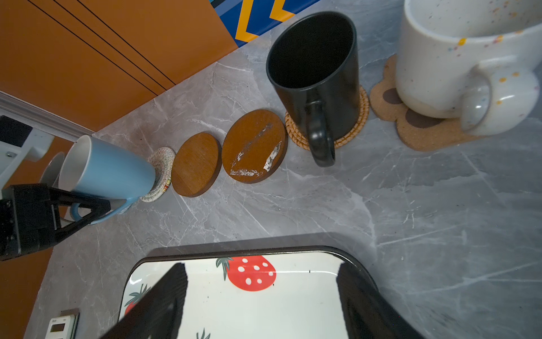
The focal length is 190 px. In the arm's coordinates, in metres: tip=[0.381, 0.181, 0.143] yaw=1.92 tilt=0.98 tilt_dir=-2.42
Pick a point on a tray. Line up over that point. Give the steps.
Tray: pixel (305, 293)
Going straight down, the gripper lands at: (319, 263)
Gap right in the picture ≈ -0.018 m
Gap up in the picture ≈ -0.026 m
Picture right, in the arm's axes = (cos(yaw), sin(yaw)) = (cos(1.92), sin(1.92)) = (-0.342, 0.940)
Picture up, in the arm's axes = (-sin(yaw), cos(yaw)) = (-0.940, -0.342)
Move = gap right × picture right + gap up × picture up = -0.018 × (-0.342, 0.940) + (-0.026) × (-0.940, -0.342) = (0.031, -0.008) m
New position = tip + move = (0.381, 0.181) + (0.031, -0.008) = (0.412, 0.173) m
Length of the move = √(0.031² + (-0.008)²) = 0.032 m
Lined up already (within 0.02 m)? 0.032 ≥ 0.02, so no
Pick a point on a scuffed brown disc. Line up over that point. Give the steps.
Scuffed brown disc: pixel (254, 145)
Going straight down, the gripper lands at: (319, 263)
Gap right in the picture ≈ -0.075 m
Gap up in the picture ≈ 0.143 m
Picture right, in the arm's axes = (cos(yaw), sin(yaw)) = (cos(1.92), sin(1.92)) = (-0.342, 0.940)
Picture up, in the arm's axes = (-sin(yaw), cos(yaw)) = (-0.940, -0.342)
Move = gap right × picture right + gap up × picture up = -0.075 × (-0.342, 0.940) + 0.143 × (-0.940, -0.342) = (-0.109, -0.119) m
New position = tip + move = (0.381, 0.181) + (-0.109, -0.119) = (0.272, 0.062) m
Length of the move = √((-0.109)² + (-0.119)²) = 0.161 m
Lined up already (within 0.02 m)? 0.161 ≥ 0.02, so no
